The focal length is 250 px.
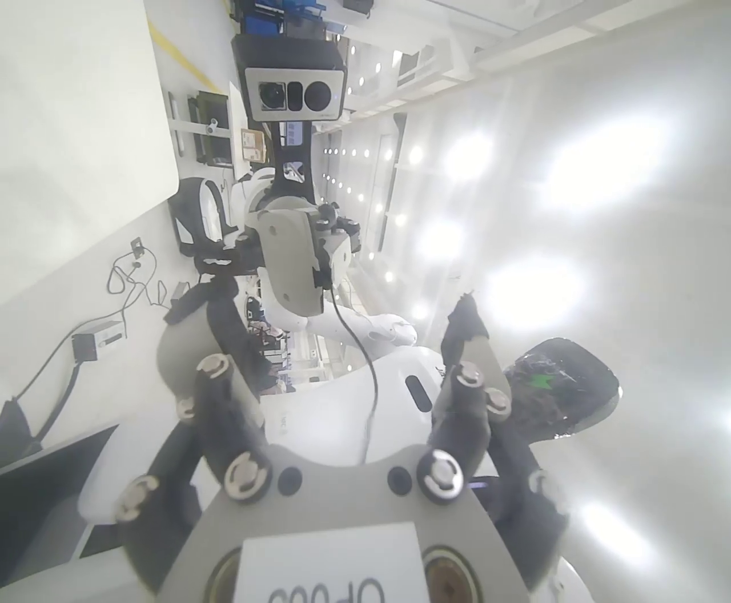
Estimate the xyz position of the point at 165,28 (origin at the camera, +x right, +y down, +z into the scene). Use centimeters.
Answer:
(-156.1, -227.4, 213.5)

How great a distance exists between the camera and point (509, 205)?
4.172 m

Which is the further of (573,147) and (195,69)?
(573,147)

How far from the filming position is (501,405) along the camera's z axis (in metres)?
0.079

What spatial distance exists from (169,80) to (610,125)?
4.881 metres

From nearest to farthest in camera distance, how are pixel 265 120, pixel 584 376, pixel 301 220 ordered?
pixel 301 220
pixel 265 120
pixel 584 376

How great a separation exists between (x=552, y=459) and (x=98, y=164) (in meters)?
5.580

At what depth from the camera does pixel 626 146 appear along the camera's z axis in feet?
10.026

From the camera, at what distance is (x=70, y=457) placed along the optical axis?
44.0 centimetres

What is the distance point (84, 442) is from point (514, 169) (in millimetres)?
5326

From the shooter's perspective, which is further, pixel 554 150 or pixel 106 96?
pixel 554 150

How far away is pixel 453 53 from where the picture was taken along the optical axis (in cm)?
459.0

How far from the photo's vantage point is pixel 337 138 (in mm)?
6666

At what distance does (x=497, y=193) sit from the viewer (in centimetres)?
432.1

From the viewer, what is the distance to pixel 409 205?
5976mm

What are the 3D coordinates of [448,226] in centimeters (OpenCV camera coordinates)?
(194.5, -147.8, 513.4)

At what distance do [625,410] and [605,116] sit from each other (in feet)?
12.086

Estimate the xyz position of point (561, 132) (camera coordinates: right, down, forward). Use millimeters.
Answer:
(2947, -2349, 3576)

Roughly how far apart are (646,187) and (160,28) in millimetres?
5088

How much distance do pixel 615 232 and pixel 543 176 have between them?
1243mm

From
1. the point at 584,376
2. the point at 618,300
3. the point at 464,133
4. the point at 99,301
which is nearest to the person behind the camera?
the point at 584,376

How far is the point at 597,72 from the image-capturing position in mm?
3242
